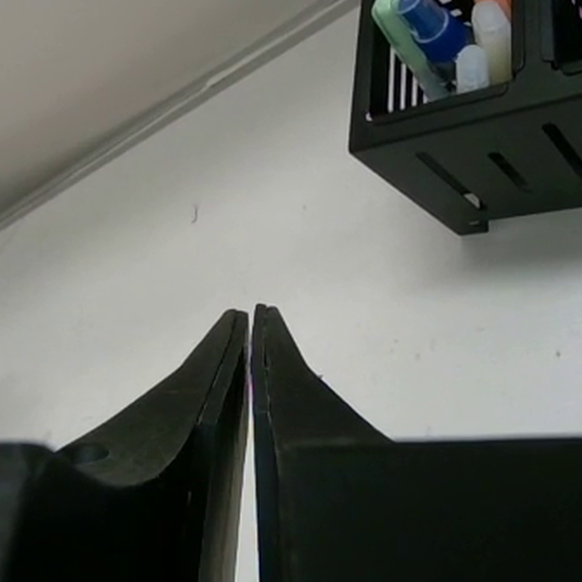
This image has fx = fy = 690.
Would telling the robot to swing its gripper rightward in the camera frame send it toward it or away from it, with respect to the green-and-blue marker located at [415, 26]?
toward it
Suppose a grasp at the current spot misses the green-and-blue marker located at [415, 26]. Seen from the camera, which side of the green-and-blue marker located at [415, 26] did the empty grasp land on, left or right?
left
